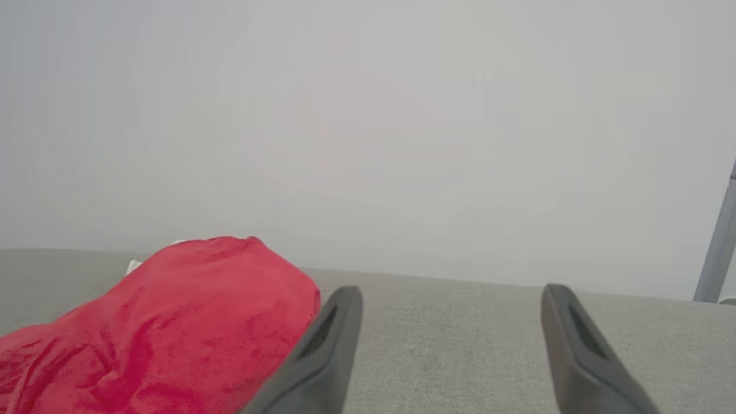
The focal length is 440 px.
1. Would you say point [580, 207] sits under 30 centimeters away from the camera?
no
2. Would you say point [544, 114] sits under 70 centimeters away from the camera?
yes
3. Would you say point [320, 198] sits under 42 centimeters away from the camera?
no
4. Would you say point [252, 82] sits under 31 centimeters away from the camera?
no
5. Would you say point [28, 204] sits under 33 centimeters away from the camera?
no
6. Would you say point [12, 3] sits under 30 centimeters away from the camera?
no
